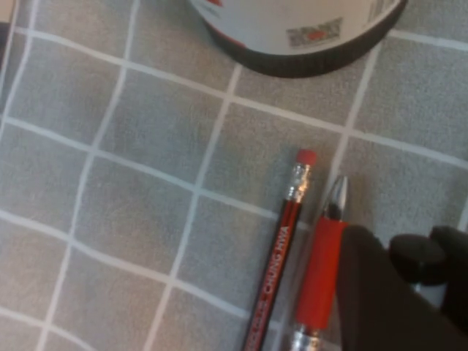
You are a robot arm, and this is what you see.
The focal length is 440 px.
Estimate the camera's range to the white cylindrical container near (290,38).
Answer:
5.3 in
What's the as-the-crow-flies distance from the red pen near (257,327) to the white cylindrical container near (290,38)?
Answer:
4.2 in
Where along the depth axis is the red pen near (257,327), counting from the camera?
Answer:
6.8 in
